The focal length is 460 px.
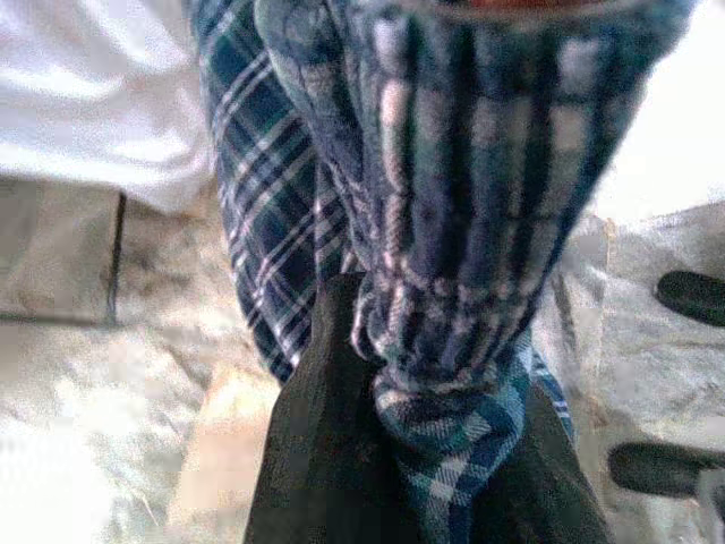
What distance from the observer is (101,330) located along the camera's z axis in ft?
3.296

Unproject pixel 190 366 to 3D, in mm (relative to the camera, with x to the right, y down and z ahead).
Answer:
(-343, 184, 896)

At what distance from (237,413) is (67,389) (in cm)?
45.5

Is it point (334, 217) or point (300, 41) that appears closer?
point (300, 41)

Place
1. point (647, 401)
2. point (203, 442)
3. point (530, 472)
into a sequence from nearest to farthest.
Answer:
point (530, 472)
point (647, 401)
point (203, 442)

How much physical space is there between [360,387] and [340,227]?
0.048 m

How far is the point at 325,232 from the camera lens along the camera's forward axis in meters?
0.104

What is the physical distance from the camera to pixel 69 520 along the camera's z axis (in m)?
0.928

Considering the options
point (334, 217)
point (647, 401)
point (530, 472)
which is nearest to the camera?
point (530, 472)

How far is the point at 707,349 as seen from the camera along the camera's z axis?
2.015 ft

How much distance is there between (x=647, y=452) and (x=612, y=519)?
0.344 ft

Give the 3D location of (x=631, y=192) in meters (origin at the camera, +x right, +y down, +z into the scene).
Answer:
(0.395, -0.120, 0.684)

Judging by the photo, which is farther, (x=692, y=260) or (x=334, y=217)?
(x=692, y=260)

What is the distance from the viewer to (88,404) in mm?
974

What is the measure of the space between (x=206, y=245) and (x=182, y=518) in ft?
1.693

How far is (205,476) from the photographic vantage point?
0.834 meters

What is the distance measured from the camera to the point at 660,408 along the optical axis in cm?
61.4

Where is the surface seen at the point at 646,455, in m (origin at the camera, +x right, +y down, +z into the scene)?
(0.362, 0.236, 0.593)

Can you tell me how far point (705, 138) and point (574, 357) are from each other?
375 millimetres

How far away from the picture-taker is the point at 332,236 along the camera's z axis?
0.104m

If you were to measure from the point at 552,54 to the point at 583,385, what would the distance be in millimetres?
691

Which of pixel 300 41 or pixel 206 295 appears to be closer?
pixel 300 41

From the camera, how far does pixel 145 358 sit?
941 millimetres
